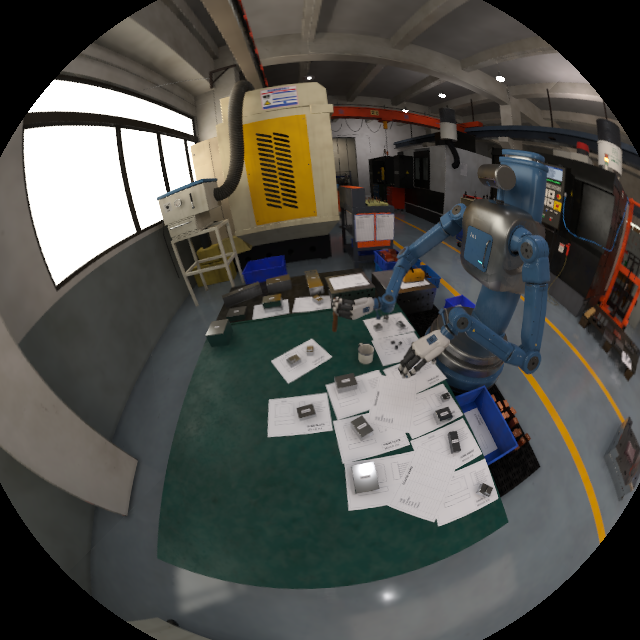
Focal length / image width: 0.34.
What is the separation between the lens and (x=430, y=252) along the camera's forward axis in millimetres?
2930

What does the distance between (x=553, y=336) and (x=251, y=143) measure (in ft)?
12.345

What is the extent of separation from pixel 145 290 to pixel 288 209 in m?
1.810

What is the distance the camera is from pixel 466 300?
1.729 meters

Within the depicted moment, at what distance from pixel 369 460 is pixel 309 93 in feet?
10.286

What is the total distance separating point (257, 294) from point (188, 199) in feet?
3.930

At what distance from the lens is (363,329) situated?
54.74 inches

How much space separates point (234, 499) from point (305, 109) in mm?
3149

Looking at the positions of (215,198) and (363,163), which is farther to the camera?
(363,163)

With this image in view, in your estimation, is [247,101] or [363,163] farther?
[363,163]

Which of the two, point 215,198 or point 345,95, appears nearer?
point 215,198

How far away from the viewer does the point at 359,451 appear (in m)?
0.776

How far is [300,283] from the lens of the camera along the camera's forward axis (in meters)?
2.032

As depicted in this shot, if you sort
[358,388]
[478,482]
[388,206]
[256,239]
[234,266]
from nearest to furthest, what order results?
[478,482]
[358,388]
[388,206]
[256,239]
[234,266]

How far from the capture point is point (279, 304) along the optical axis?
1.653 m

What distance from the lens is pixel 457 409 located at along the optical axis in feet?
2.762

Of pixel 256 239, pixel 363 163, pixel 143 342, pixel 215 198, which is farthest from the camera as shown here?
pixel 363 163

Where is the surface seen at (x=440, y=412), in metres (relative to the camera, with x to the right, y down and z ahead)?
(0.547, 0.420, 0.815)

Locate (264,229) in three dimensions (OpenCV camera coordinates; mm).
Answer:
(-659, -1075, 2359)

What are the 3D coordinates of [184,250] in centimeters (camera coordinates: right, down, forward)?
(-189.7, -97.3, 251.0)

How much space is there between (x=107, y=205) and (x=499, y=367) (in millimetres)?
3297

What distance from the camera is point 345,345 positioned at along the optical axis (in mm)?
1292

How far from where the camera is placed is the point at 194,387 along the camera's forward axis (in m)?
1.109
